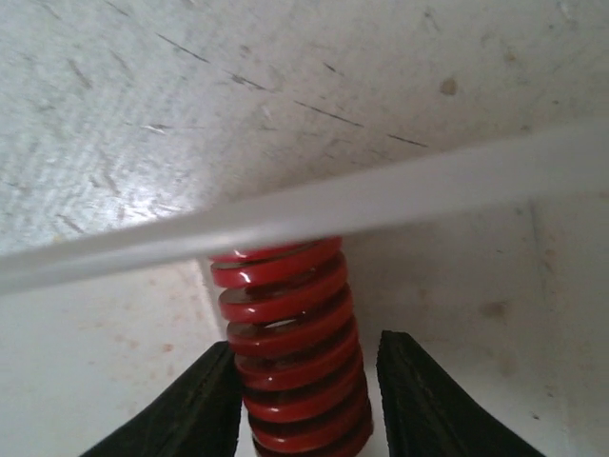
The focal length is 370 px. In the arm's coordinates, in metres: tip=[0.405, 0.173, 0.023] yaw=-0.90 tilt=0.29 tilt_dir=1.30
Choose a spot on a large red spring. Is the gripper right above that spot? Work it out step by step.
Large red spring: pixel (286, 302)
Where the gripper would land: (305, 354)
Error right in the picture ≈ -0.001 m
Error up in the picture ≈ 0.021 m
Picture right, in the arm's axes = (cos(yaw), sin(yaw)) = (cos(-0.90), sin(-0.90)) = (0.622, -0.783)
Picture up, in the arm's axes = (-sin(yaw), cos(yaw)) = (0.783, 0.622)
Move = error right × picture right + error up × picture up = -0.001 × (0.622, -0.783) + 0.021 × (0.783, 0.622) = (0.016, 0.014) m
Goal = tip + move = (0.405, 0.173) + (0.016, 0.014) = (0.421, 0.187) m
Length of the move = √(0.016² + 0.014²) = 0.021 m
Lined up (within 0.02 m)? 0.021 ≥ 0.02, so no
